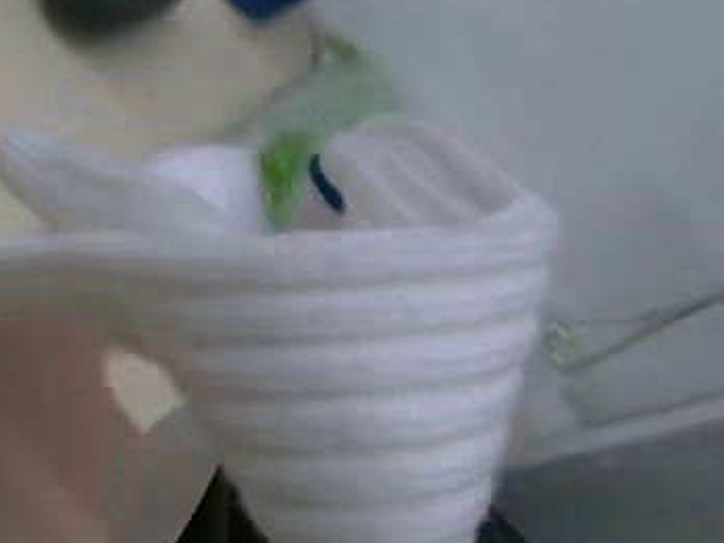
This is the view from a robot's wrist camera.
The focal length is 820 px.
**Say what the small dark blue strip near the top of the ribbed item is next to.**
The small dark blue strip is next to a bright green patch.

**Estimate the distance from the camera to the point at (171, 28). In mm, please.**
~478 mm.

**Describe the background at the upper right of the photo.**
The background at the upper right is a plain, pale grey surface.

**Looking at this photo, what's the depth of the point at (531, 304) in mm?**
~66 mm.

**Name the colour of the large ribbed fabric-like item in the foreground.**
The large ribbed item is white.

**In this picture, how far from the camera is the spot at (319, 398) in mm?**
~58 mm.

